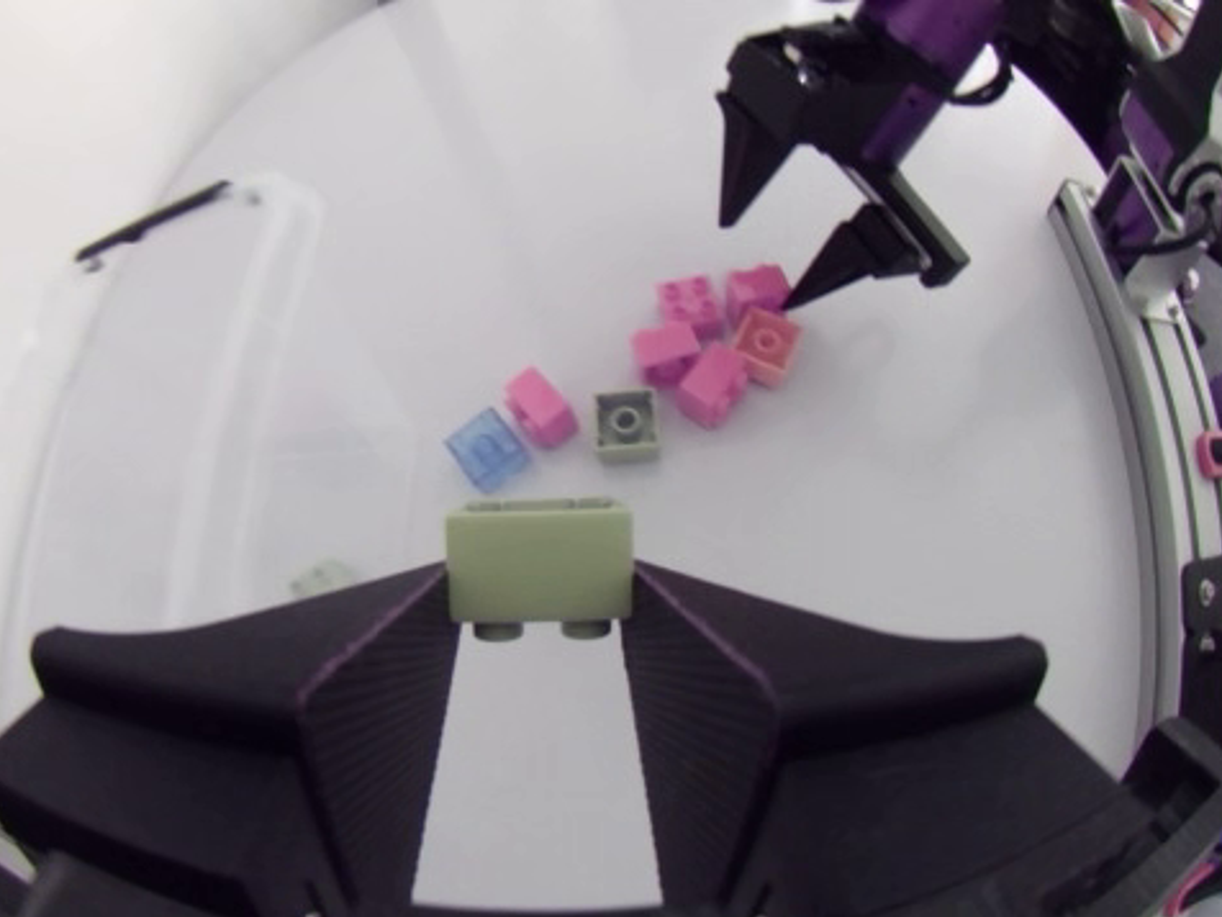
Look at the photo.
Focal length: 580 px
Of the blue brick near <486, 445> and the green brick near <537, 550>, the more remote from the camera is the blue brick.
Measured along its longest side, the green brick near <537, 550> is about 3 centimeters.
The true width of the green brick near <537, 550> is 2 centimeters.
